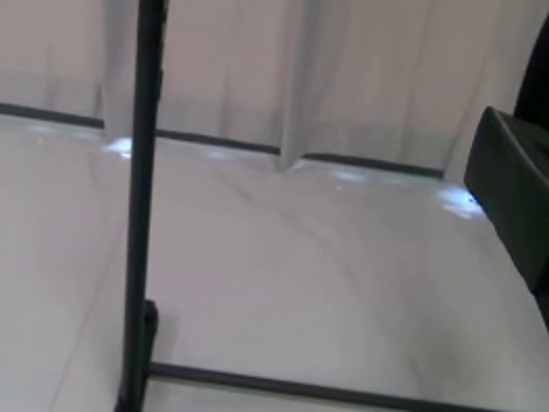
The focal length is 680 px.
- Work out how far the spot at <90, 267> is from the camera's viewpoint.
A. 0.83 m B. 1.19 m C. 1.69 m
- B
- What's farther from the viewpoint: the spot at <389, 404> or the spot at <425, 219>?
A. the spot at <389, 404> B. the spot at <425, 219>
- B
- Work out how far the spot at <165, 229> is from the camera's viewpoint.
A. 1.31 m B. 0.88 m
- A
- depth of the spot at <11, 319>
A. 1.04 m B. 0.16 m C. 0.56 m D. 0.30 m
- A
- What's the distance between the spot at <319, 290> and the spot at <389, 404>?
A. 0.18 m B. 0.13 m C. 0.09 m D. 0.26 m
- D
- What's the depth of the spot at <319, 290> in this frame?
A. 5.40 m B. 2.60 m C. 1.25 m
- C
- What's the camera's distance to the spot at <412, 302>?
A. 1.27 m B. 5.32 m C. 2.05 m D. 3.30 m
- A
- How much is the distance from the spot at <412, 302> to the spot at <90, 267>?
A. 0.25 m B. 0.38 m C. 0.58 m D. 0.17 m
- C
